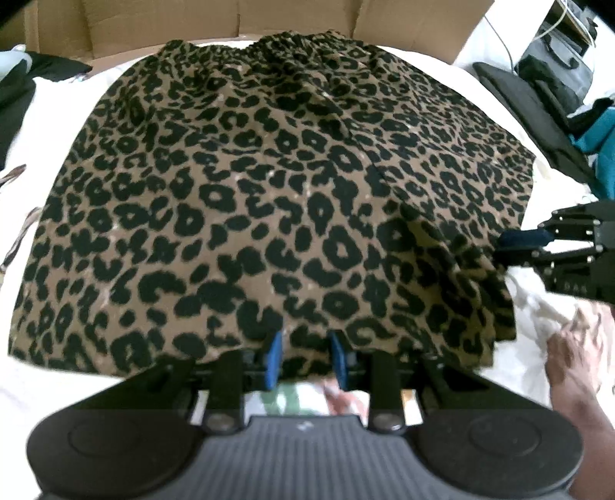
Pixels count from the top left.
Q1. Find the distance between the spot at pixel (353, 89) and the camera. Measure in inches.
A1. About 11.2 inches.

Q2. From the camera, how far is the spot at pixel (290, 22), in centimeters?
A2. About 38.1 centimeters.

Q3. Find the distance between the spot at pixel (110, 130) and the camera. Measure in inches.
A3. About 8.4 inches.

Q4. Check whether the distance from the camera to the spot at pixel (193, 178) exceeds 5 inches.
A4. Yes.

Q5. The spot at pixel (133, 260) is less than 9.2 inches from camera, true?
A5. Yes.

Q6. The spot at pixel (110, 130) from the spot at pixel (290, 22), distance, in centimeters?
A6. About 39.0 centimeters.

